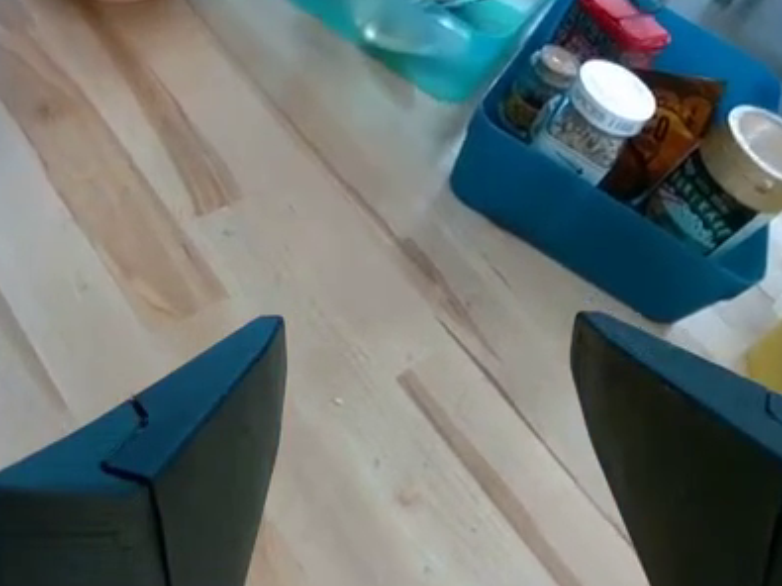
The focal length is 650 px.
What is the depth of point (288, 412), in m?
0.296
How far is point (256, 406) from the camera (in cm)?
8.7
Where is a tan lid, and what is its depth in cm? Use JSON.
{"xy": [763, 161], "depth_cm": 35.0}
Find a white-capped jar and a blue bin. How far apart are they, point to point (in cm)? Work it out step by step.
White-capped jar: pixel (594, 115), depth ≈ 33.0 cm
Blue bin: pixel (586, 230), depth ≈ 37.4 cm
Offset across the image ≈ 5.9 cm
Depth offset = 37.4 - 33.0 = 4.4 cm
Distance = √(offset across the image² + depth offset²) = √(5.9² + 4.4²) = 7.4 cm
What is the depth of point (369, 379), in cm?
31.8
